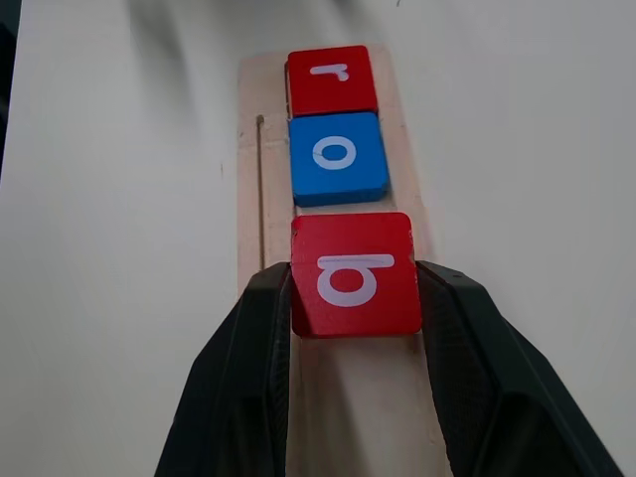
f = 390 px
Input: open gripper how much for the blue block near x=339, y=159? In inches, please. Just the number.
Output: 1.1
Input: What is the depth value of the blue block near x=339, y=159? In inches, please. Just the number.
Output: 4.5
